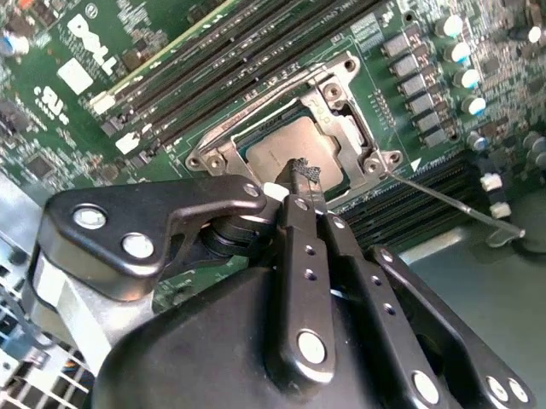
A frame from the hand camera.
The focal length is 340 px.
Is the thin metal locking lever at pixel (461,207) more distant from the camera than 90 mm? Yep.
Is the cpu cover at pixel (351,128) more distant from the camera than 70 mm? Yep.
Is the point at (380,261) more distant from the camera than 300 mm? Nope.
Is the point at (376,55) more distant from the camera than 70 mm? Yep.
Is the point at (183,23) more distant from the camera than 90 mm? Yep.
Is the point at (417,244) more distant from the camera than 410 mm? Nope.
